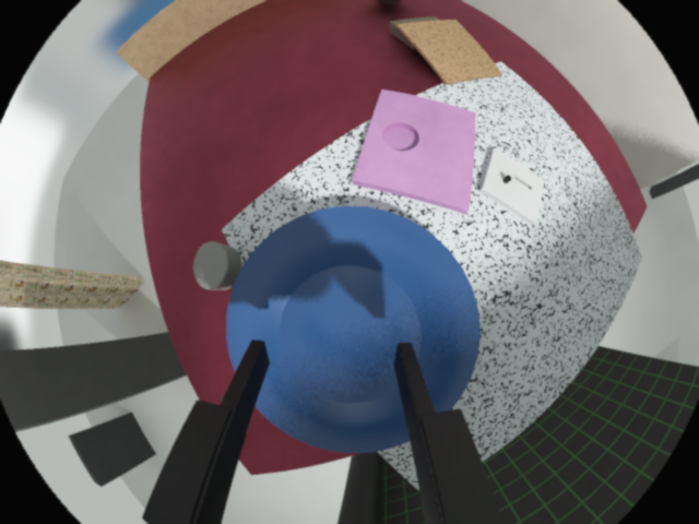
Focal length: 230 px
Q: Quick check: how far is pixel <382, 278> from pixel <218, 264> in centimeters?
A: 13.9
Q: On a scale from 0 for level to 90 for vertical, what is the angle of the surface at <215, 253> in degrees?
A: 0
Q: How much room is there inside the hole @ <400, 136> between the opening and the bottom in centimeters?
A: 0.8
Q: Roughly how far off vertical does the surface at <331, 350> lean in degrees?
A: 90
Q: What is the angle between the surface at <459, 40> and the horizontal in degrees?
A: 13
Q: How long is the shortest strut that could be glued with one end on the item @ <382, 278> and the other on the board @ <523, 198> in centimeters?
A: 7.2
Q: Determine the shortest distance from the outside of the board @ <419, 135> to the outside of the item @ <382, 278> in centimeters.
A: 2.6
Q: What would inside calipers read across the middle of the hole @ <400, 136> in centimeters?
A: 3.4
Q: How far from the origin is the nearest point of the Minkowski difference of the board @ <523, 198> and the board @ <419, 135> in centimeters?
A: 1.1
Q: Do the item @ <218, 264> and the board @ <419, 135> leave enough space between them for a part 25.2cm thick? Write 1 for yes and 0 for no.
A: 0
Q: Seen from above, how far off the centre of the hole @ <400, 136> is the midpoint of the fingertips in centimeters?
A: 18.5
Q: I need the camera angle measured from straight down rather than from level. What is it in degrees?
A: 9
